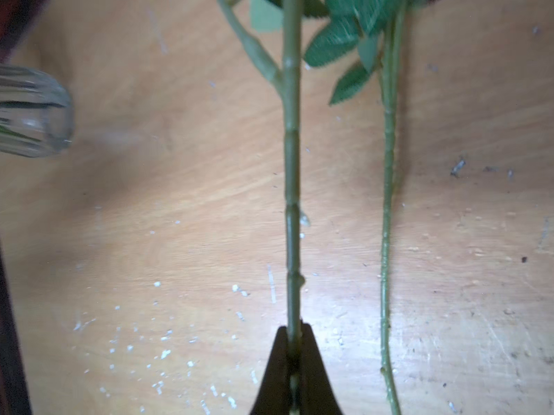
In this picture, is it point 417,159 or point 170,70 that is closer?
point 417,159

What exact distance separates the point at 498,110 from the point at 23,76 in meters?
0.473

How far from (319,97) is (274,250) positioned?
117mm

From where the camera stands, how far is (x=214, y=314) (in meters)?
0.239

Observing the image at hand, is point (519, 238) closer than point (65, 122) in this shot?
Yes

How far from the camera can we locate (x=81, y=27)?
1.012 ft

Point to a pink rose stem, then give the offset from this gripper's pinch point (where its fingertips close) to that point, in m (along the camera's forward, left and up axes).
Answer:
(291,180), offset (-0.027, 0.001, 0.057)

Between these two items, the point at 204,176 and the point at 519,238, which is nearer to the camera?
the point at 519,238

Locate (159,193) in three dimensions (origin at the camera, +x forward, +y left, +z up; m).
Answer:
(0.263, 0.130, 0.015)

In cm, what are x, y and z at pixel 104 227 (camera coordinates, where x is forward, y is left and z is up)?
(32.7, 23.5, -2.5)

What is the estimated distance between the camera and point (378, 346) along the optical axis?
0.528 ft

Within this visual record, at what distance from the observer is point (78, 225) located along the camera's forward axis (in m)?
0.360

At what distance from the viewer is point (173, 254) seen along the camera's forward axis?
261mm

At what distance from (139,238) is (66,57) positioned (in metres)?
0.264

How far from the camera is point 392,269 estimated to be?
0.152 meters

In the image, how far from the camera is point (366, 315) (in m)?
0.163

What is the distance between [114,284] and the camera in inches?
12.88

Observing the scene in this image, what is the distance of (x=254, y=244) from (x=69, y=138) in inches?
13.15
